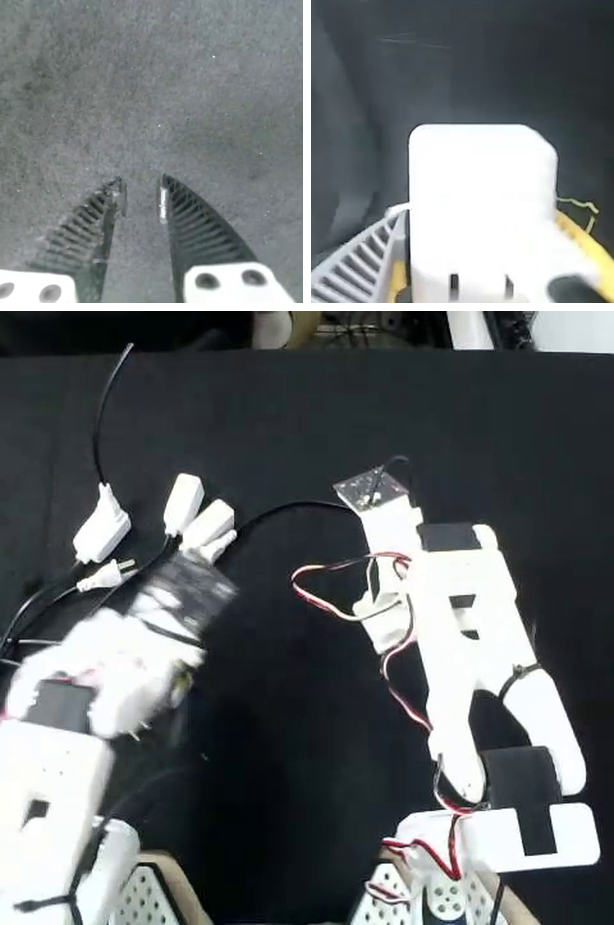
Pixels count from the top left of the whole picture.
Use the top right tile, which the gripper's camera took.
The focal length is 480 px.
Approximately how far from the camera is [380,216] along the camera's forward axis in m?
0.20

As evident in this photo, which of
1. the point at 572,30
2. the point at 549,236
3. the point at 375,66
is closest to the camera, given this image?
the point at 549,236

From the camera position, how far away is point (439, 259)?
0.12 meters

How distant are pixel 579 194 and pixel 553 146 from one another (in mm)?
20

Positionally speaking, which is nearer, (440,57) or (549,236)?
(549,236)

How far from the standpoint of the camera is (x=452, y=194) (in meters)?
0.11

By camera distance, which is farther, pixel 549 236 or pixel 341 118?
pixel 341 118

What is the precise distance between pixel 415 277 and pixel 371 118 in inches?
4.11

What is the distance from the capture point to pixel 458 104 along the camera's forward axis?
197 millimetres

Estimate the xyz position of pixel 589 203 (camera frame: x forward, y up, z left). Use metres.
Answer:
(0.182, -0.019, -0.048)

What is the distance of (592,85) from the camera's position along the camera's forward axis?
18.3cm

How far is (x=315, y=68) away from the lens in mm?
215

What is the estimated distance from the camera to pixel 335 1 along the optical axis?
0.21 meters

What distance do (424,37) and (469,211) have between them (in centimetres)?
10.8

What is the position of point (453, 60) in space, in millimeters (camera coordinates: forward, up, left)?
(198, 38, 4)

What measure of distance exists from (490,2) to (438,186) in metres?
0.11

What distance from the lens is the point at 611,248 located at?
17.9 centimetres

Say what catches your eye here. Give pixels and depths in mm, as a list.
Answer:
- socket block (482, 220): 115 mm
